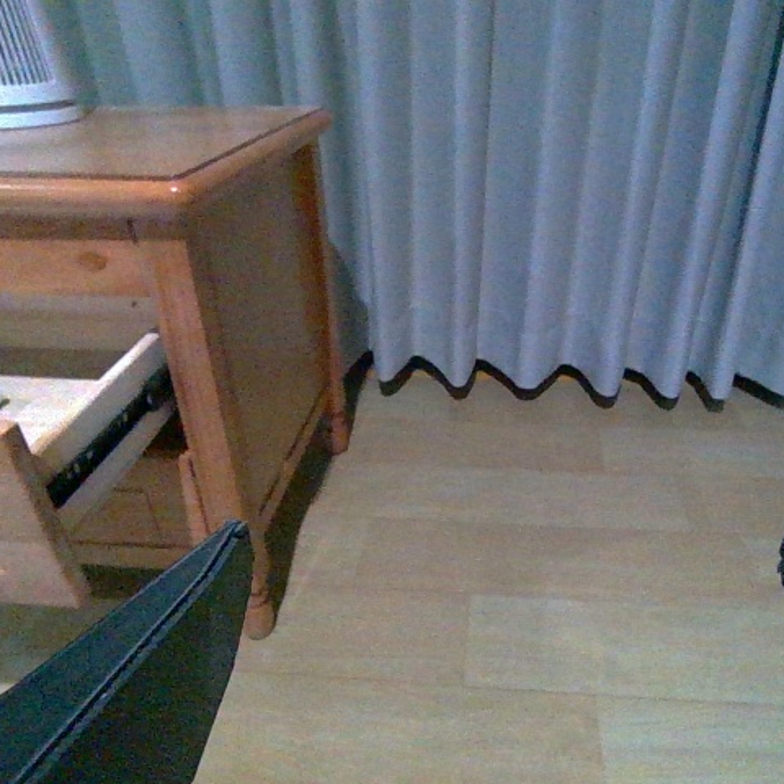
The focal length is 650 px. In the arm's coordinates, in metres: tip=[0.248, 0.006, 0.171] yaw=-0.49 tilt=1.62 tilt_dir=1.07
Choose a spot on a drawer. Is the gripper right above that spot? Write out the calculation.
Drawer: pixel (25, 472)
Spot straight below the gripper: below the image
Error right in the image ≈ -0.262 m
Error up in the image ≈ 0.231 m
Image right, in the arm's axes = (cos(yaw), sin(yaw)) = (cos(-0.49), sin(-0.49)) = (0.882, -0.471)
Image up, in the arm's axes = (-sin(yaw), cos(yaw)) = (0.471, 0.882)
Move = error right · image right + error up · image up = -0.262 · (0.882, -0.471) + 0.231 · (0.471, 0.882) = (-0.122, 0.327) m
Target = tip + move = (0.248, 0.006) + (-0.122, 0.327) = (0.126, 0.333) m
Distance to move = √((-0.122)² + 0.327²) = 0.349 m
Lined up (within 0.02 m)? 0.349 ≥ 0.02, so no
